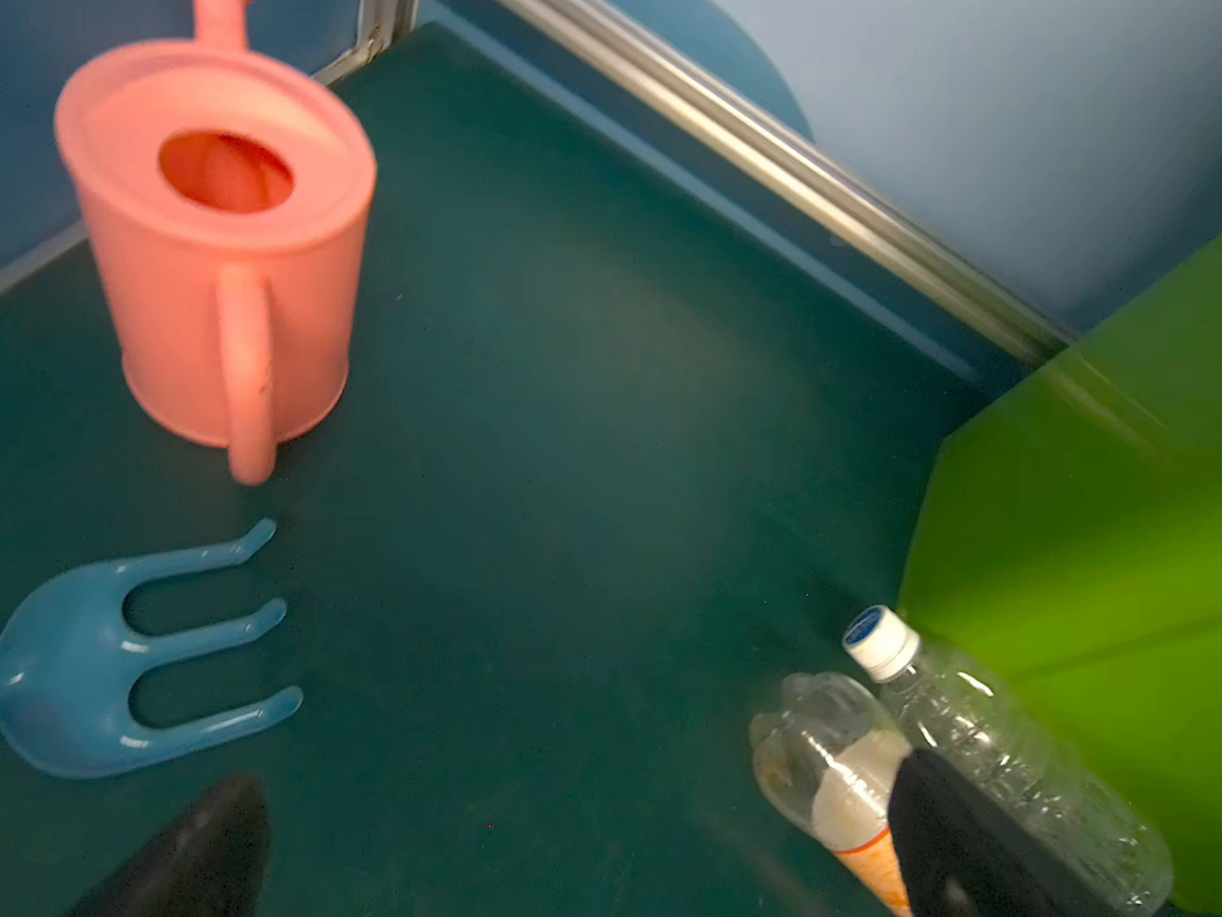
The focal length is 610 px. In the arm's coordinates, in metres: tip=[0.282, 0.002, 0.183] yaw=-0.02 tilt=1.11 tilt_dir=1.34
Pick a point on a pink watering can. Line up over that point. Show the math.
Pink watering can: at (223, 169)
Where the gripper would land: (374, 855)
Offset right in the image: about -0.101 m
Offset up in the image: about 0.186 m
Image right, in the arm's axes = (cos(yaw), sin(yaw)) = (cos(-0.02), sin(-0.02)) = (1.000, -0.020)
Image up, in the arm's axes = (-sin(yaw), cos(yaw)) = (0.020, 1.000)
Move = offset right * image right + offset up * image up = -0.101 * (1.000, -0.020) + 0.186 * (0.020, 1.000) = (-0.097, 0.188) m
New position = tip + move = (0.282, 0.002) + (-0.097, 0.188) = (0.185, 0.190) m
Distance to move = sqrt((-0.097)^2 + 0.188^2) = 0.212 m
Lined up before moving (within 0.02 m)? 0.212 >= 0.02, so no
